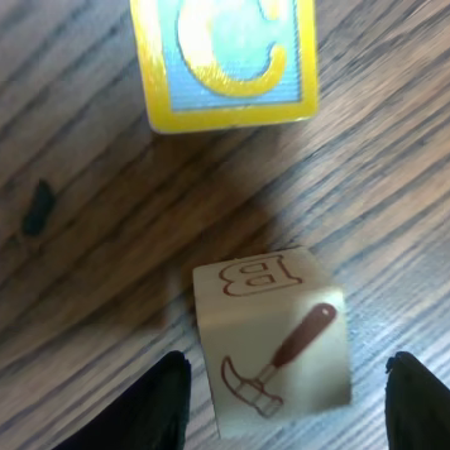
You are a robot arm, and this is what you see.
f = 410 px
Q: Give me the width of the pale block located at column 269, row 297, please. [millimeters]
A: 29
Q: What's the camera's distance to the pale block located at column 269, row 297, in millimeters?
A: 83
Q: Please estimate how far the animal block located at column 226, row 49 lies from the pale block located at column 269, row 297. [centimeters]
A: 4.6
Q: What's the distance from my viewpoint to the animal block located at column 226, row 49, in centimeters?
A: 6.6
